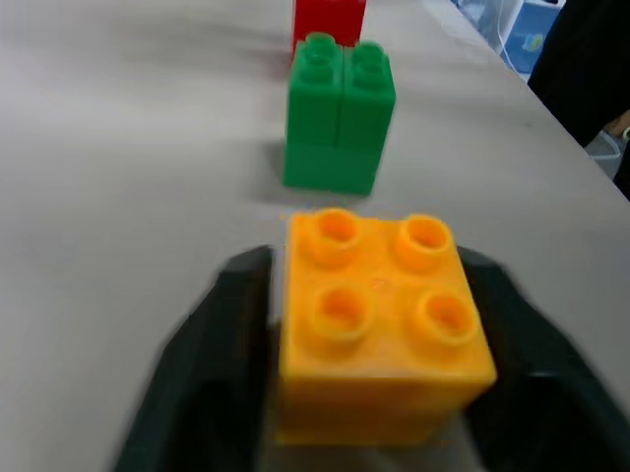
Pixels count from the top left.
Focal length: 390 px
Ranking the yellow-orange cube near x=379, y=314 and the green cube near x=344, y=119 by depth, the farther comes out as the green cube.
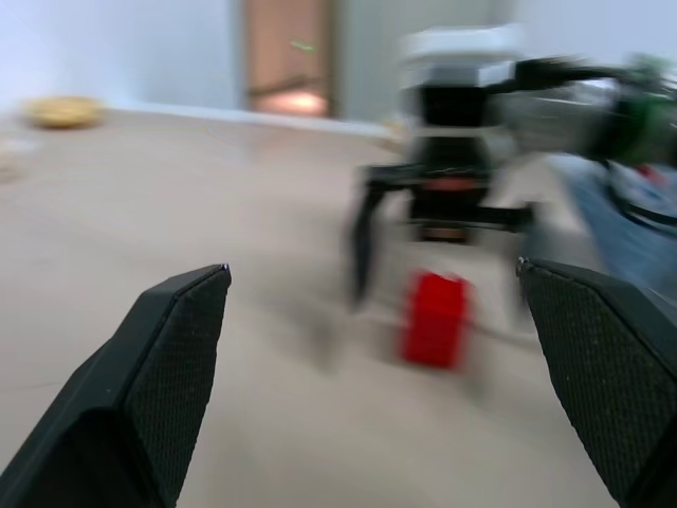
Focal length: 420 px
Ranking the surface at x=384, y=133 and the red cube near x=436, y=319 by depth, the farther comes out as the surface at x=384, y=133.
